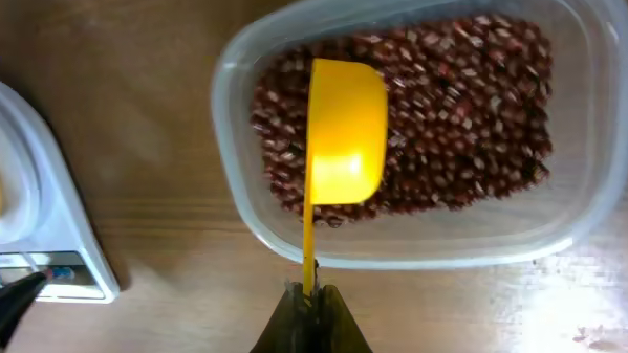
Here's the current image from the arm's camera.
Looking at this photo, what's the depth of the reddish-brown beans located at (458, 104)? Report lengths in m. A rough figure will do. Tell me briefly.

The camera is separated from the reddish-brown beans located at (458, 104) by 0.16 m.

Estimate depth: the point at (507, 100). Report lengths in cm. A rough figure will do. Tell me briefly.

From where the picture was taken, the point at (507, 100) is about 16 cm away.

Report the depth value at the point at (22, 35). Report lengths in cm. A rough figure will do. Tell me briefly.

Relative to the camera, the point at (22, 35) sits at a depth of 27 cm.

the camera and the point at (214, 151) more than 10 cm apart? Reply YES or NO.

YES

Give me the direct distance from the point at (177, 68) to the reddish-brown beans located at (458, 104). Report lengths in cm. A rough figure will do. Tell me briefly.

The point at (177, 68) and the reddish-brown beans located at (458, 104) are 19 cm apart.

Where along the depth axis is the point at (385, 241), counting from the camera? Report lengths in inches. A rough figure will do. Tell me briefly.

The point at (385, 241) has a depth from the camera of 7 in.

